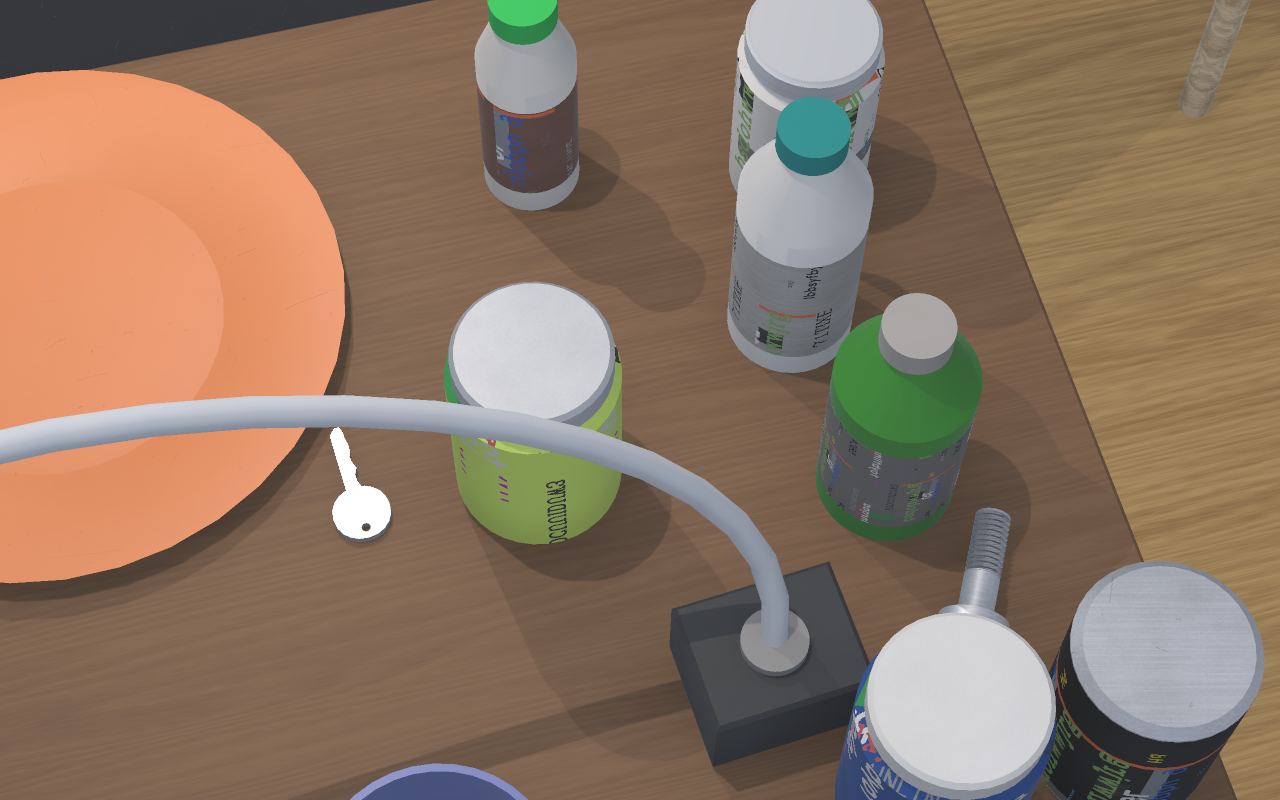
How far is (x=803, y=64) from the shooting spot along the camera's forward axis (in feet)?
3.36

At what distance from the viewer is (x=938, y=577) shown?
1.04 m

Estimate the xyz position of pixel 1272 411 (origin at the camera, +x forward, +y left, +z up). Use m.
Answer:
(2.007, -0.534, -0.010)

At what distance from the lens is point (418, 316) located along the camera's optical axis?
1095mm

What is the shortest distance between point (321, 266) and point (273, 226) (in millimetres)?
33

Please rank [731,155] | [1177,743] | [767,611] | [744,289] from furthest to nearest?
[731,155], [744,289], [767,611], [1177,743]

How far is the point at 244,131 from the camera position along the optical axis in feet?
3.69

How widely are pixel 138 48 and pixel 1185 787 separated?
74.0 centimetres

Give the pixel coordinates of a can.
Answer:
(1150, 684)

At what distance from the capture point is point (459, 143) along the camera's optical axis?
1.14 m

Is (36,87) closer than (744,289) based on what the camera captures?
No

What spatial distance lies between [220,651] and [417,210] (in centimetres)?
23.6

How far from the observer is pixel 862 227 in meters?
1.00

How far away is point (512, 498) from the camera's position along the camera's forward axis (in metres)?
1.00

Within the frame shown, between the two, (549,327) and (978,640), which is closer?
(978,640)

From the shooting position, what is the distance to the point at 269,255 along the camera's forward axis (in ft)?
3.60

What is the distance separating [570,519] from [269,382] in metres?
0.15

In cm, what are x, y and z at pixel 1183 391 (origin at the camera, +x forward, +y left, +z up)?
(201.5, -46.1, 0.7)
